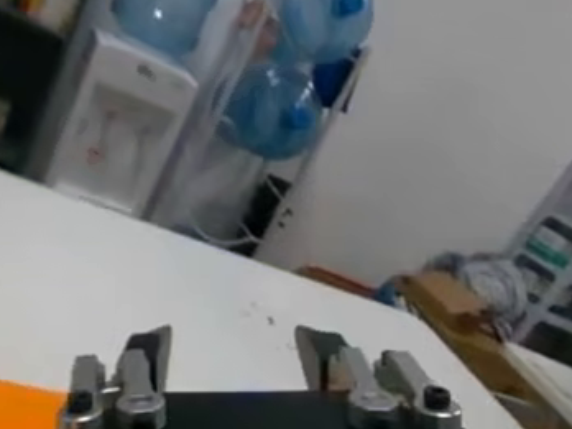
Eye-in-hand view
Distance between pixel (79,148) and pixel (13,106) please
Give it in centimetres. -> 38.1 centimetres
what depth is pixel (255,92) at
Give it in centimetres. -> 159.1 centimetres
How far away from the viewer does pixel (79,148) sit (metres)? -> 1.441 metres
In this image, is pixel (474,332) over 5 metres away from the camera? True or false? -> False
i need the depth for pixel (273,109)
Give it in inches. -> 60.6 inches
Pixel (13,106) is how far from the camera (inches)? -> 63.8 inches
